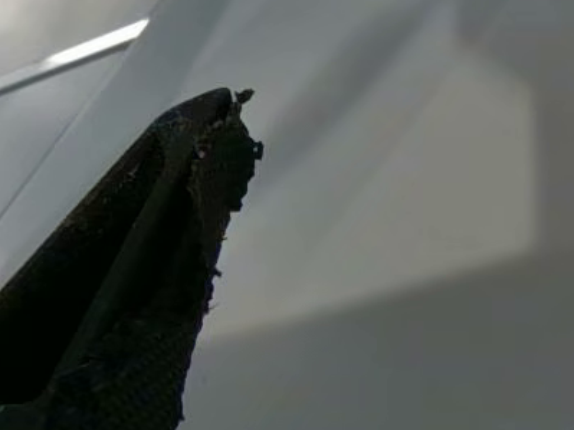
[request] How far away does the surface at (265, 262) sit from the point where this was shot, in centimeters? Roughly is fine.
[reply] Seen from the camera, the surface at (265, 262) lies at a depth of 29 centimeters.
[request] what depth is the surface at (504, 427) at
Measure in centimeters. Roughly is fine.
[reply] The z-distance from the camera to the surface at (504, 427) is 19 centimeters.
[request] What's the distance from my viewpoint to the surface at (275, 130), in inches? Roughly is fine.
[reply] The estimated depth of the surface at (275, 130) from the camera is 14 inches.
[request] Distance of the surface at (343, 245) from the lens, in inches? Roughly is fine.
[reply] The range from the camera to the surface at (343, 245) is 11 inches.
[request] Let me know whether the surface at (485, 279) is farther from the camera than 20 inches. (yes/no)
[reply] no
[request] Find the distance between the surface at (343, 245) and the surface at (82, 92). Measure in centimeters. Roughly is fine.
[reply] The Euclidean distance from the surface at (343, 245) to the surface at (82, 92) measures 26 centimeters.
